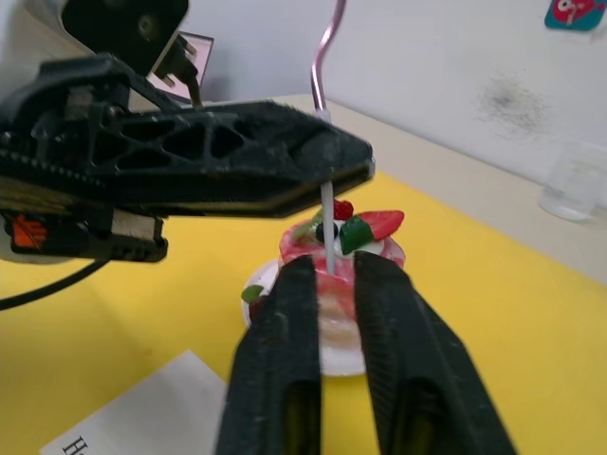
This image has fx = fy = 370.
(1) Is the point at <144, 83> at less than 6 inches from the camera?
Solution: yes
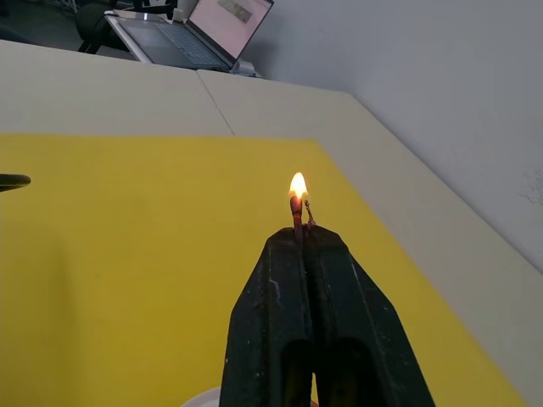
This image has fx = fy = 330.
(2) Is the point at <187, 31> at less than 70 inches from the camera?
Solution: yes
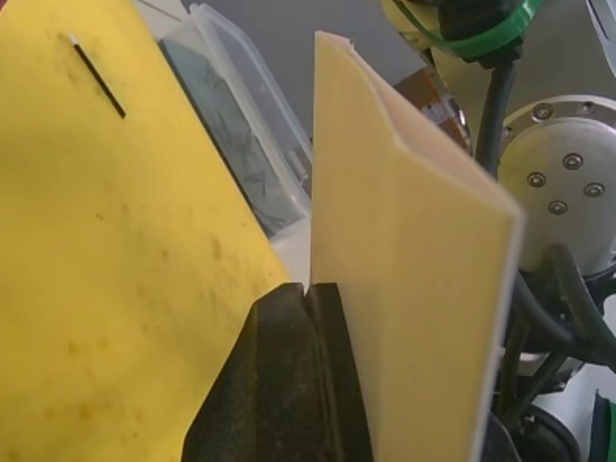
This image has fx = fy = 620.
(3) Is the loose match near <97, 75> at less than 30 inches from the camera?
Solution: yes
